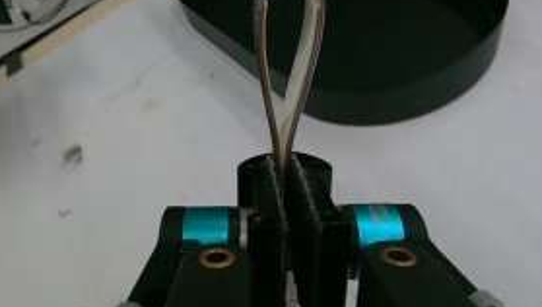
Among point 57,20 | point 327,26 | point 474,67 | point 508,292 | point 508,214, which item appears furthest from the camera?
point 57,20

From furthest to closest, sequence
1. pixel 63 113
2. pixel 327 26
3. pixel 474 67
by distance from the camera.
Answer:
pixel 63 113 > pixel 327 26 > pixel 474 67

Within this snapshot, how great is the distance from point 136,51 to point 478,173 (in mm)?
303

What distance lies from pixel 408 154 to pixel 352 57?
9.1cm

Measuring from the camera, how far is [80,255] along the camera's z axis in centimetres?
26.0

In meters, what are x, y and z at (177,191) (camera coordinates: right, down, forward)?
(-0.061, 0.025, 0.272)

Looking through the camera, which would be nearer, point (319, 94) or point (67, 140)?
point (319, 94)

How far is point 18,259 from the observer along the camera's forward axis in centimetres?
27.2

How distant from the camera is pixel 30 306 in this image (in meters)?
0.25

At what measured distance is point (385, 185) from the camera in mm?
236

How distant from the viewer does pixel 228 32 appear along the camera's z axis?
0.36m

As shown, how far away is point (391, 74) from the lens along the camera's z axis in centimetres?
28.2

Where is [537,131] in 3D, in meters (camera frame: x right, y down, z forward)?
(0.139, -0.011, 0.233)

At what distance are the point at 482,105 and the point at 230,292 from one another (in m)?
0.23

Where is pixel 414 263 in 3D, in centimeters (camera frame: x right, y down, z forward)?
(2.3, 1.7, 6.8)

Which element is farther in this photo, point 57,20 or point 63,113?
point 57,20

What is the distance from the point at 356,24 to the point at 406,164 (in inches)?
5.13

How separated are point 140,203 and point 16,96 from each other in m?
0.23

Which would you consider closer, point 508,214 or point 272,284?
point 272,284

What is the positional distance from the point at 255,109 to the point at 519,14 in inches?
7.12

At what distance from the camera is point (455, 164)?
233mm

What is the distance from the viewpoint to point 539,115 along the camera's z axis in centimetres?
23.9

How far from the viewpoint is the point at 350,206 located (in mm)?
88
